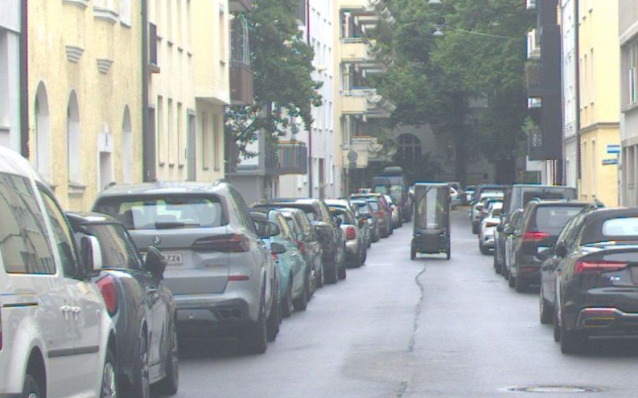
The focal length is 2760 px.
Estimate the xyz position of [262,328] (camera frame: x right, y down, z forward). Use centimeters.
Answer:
(-57, 129, 2773)

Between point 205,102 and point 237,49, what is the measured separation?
4.24 m

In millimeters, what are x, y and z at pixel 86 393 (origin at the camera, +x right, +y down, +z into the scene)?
(-1269, 1056, 15146)

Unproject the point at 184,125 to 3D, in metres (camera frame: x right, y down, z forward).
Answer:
(-2.97, -1.61, 61.40)

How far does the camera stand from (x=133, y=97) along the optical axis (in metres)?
52.1

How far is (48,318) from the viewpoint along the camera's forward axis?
14.1 meters

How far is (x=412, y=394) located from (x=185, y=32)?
43.3m

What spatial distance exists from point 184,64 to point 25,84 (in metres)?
20.2

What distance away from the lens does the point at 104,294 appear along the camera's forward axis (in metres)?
15.8

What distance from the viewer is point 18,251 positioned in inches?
540

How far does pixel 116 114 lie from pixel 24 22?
420 inches

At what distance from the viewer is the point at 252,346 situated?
27.0 m

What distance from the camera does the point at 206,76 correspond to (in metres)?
67.3

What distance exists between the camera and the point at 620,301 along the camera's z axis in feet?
84.0

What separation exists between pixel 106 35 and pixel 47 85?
667 cm

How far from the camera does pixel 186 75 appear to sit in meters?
62.6

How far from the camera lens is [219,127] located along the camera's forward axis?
71189mm
